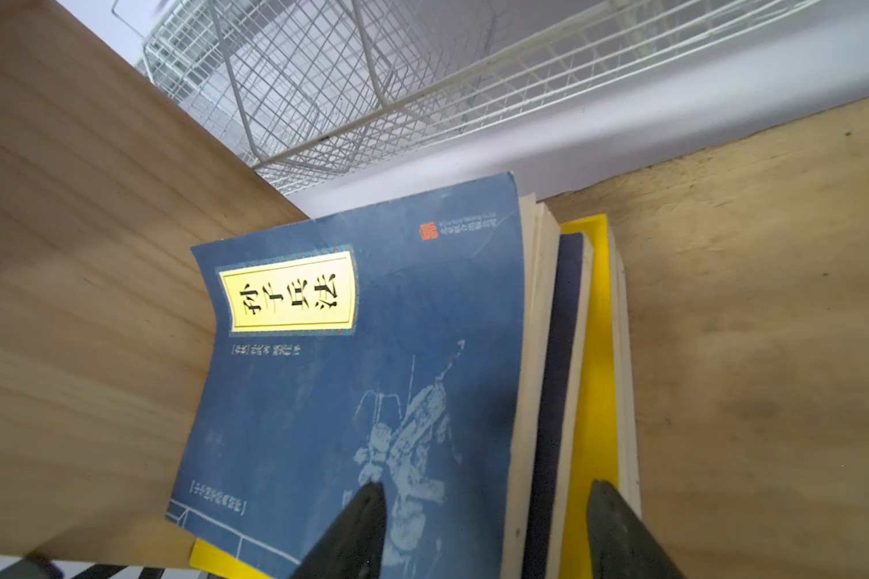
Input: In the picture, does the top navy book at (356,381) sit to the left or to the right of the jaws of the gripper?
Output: left
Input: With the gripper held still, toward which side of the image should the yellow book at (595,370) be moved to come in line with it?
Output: left
